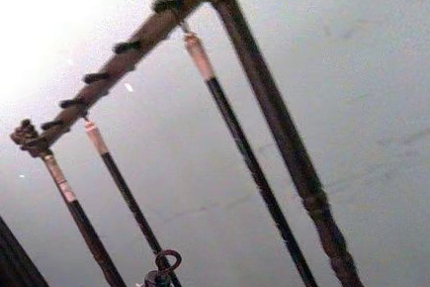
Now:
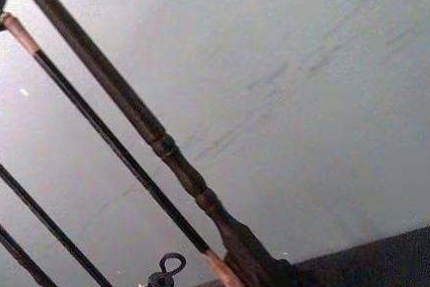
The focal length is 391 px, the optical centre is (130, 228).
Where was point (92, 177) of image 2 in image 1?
[174, 186]
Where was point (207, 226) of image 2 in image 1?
[282, 263]
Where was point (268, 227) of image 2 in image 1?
hidden
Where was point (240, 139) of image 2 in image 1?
[351, 190]
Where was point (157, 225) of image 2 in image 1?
[228, 248]
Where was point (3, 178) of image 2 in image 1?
[115, 181]
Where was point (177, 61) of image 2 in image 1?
[308, 99]
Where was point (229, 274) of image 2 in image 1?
out of view
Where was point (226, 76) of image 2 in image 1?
[358, 126]
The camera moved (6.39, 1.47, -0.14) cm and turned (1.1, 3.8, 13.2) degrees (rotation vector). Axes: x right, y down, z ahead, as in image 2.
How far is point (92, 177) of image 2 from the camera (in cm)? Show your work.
In image 1: (174, 186)
Lens distortion: small
Corrected for the turn = (174, 186) rotated by (-1.1, -3.8, -13.2) degrees = (138, 188)
Shift in x = 138 - 92 = 46 px
Pixels from centre = 138 - 130 = 8 px
Depth = (focal length * move right - pixels from centre * move ahead) / shift = (391 * 6.39 - 8 * (-0.14)) / 46 = (2498.49 - (-1.12)) / 46 = 2499.61 / 46 = 54.3 cm
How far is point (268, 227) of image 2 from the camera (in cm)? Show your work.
In image 1: hidden, so can't triangulate
Estimated depth ~ 42.8 cm
